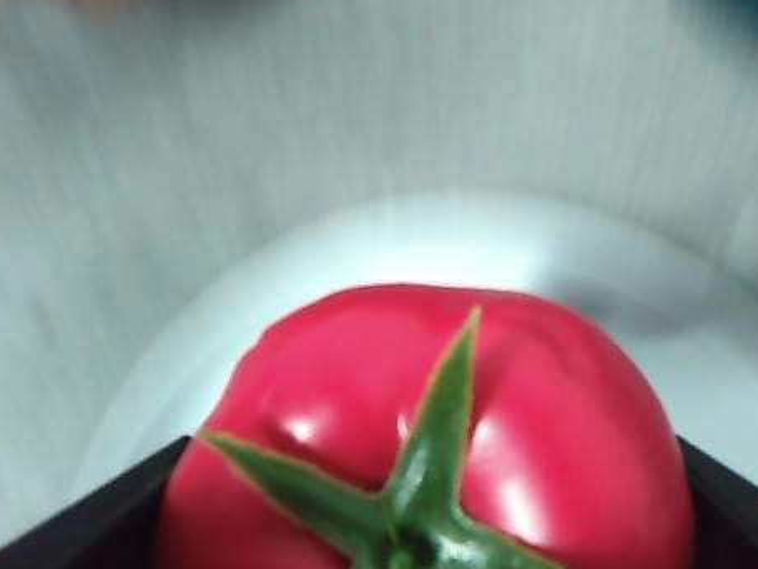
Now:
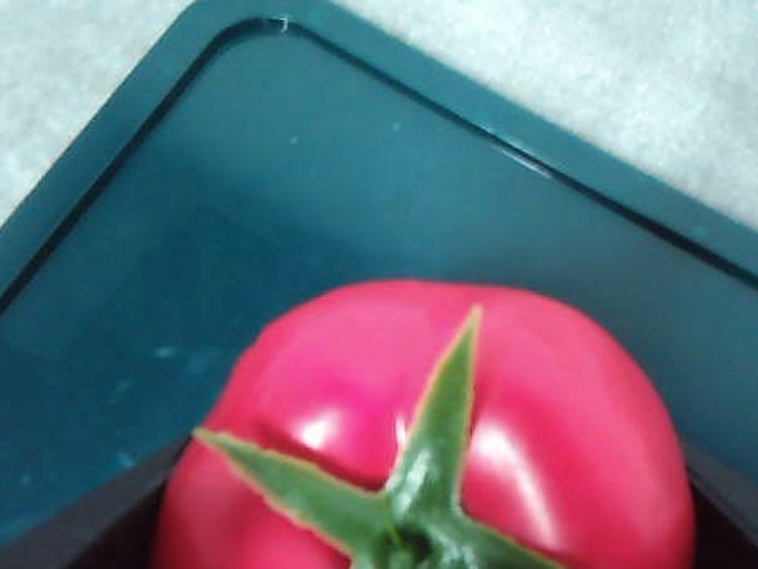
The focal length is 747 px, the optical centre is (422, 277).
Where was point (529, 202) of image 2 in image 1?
out of view
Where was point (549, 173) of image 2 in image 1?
out of view
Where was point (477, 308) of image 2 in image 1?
moved
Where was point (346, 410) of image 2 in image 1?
moved
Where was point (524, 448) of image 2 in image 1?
moved
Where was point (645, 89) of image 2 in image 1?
out of view
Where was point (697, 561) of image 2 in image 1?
on the gripper
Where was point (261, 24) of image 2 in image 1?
out of view
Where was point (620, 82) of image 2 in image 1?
out of view
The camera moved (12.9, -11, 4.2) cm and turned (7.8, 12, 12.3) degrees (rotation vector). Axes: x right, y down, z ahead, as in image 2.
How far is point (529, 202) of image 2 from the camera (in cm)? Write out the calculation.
Match in image 1: out of view, so can't triangulate
Depth by eye: about 17.8 cm
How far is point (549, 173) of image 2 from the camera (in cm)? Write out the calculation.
Match in image 1: out of view, so can't triangulate
Depth by eye: about 17.9 cm
